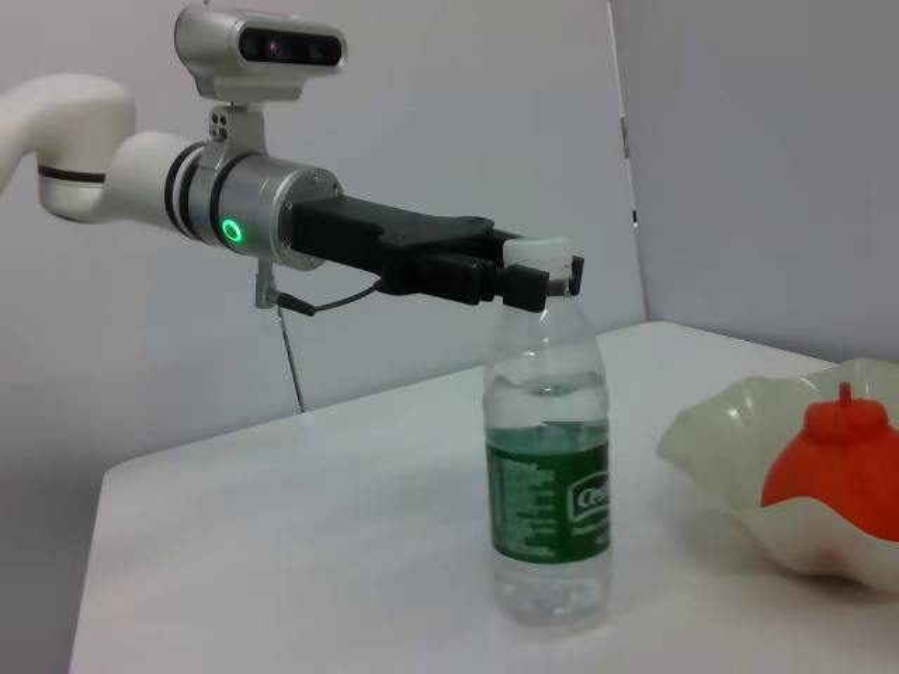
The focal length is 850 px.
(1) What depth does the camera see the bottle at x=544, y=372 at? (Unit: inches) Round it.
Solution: Looks like 15 inches.
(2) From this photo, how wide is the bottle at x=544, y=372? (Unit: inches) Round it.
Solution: My estimate is 2 inches.
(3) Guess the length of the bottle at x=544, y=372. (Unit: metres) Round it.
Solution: Roughly 0.18 metres.
